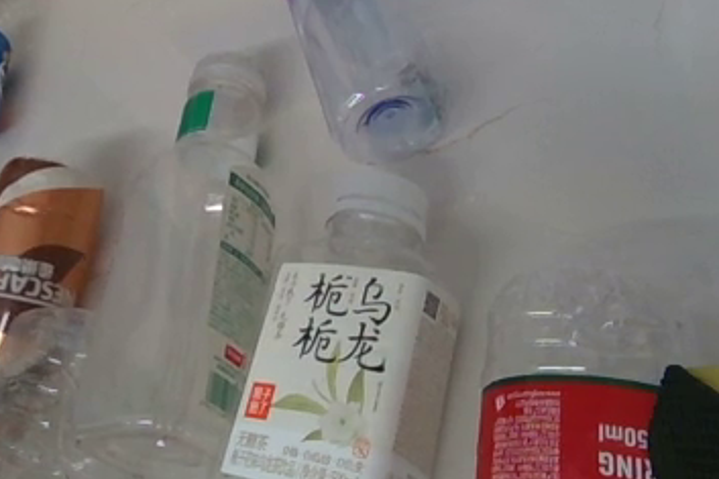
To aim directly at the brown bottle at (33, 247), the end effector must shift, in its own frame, down.
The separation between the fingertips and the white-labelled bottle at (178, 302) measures 8.9 inches.
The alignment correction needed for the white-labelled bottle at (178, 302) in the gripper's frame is 1.4 inches to the left and 5.2 inches down.
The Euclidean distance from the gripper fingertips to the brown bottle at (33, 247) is 13.5 inches.
